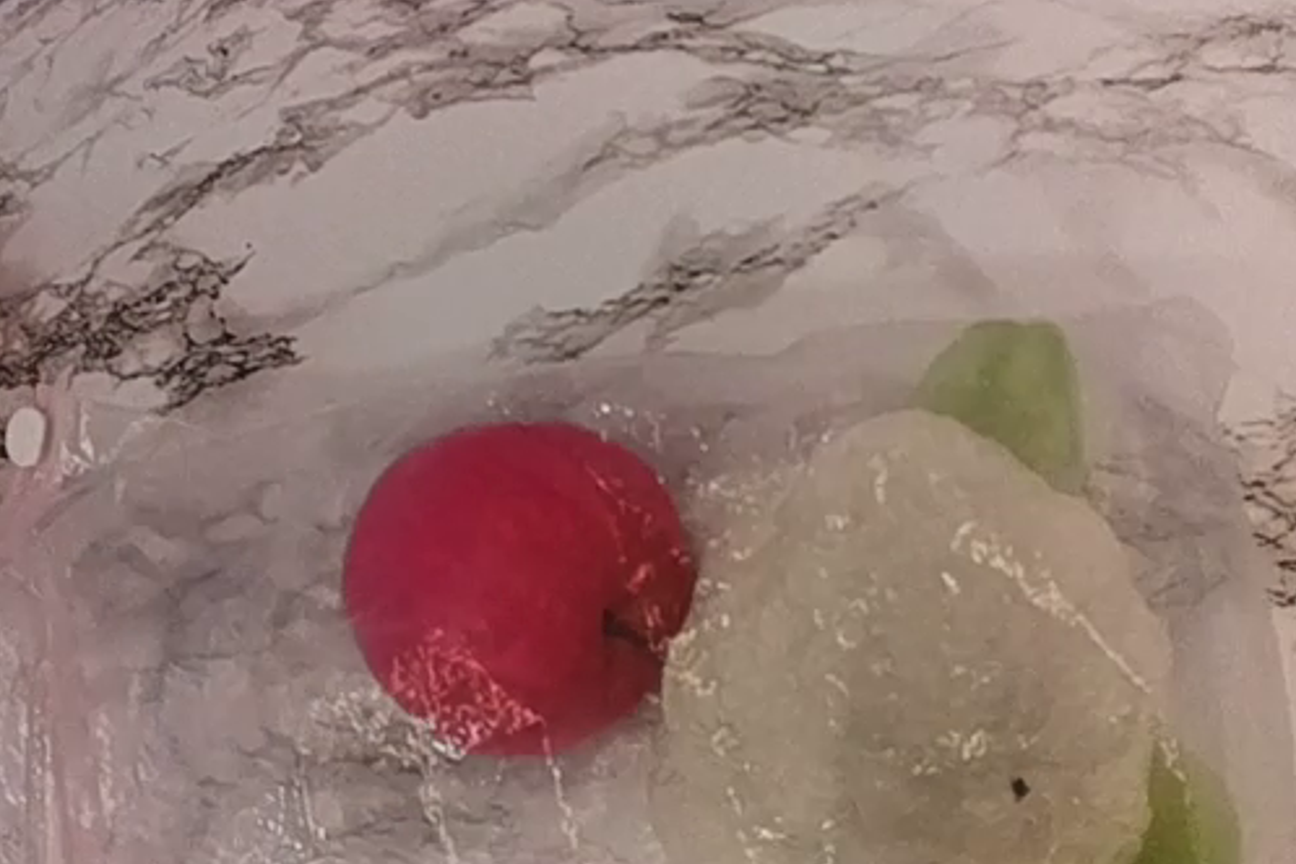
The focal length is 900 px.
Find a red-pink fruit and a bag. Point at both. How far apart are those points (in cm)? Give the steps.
Red-pink fruit: pixel (519, 576), depth ≈ 17.1 cm
Bag: pixel (154, 779), depth ≈ 25.5 cm
Gap across the image ≈ 16.0 cm
Depth gap = 25.5 - 17.1 = 8.4 cm
Distance = √(gap across the image² + depth gap²) = √(16.0² + 8.4²) = 18.1 cm
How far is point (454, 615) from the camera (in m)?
0.170
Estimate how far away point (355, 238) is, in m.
0.292
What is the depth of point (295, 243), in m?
0.299
